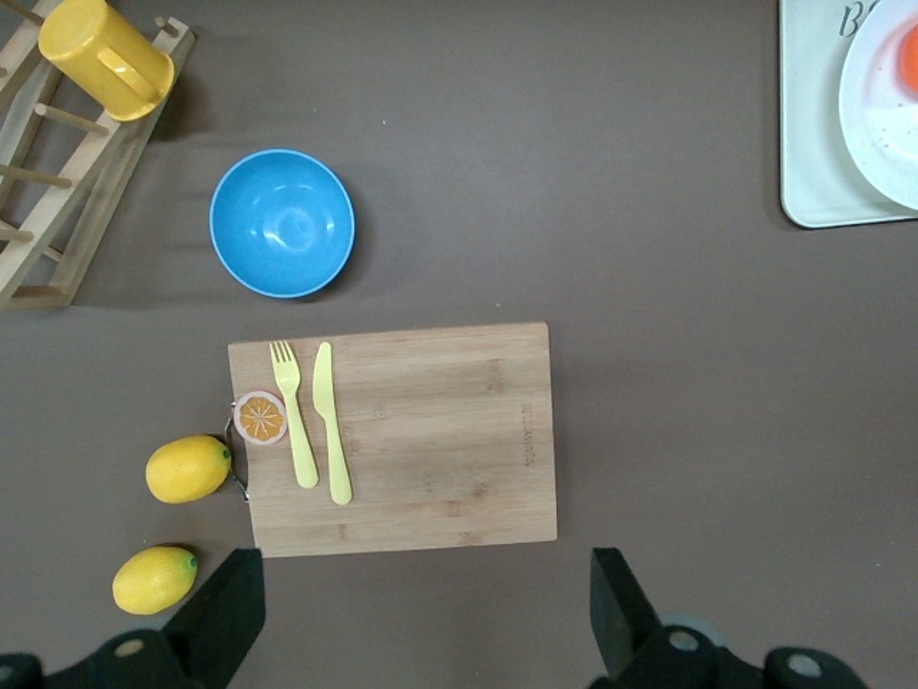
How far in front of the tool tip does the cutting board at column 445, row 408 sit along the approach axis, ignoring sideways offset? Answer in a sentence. Projected onto the approach axis, the distance from the fingertips to the cutting board at column 445, row 408 comes to 0.415 metres.
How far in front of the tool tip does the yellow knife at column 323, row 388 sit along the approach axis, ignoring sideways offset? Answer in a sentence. Projected onto the approach axis, the distance from the fingertips to the yellow knife at column 323, row 388 comes to 0.409 metres.
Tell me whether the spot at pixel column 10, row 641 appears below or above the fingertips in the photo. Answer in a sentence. The spot at pixel column 10, row 641 appears below the fingertips in the photo.
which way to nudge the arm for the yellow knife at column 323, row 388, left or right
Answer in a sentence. The yellow knife at column 323, row 388 is positioned to the gripper's left.
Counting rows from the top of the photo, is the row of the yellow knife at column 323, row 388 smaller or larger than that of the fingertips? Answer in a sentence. The row number is smaller for the yellow knife at column 323, row 388.
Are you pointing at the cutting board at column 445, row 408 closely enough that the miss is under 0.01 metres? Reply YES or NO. NO
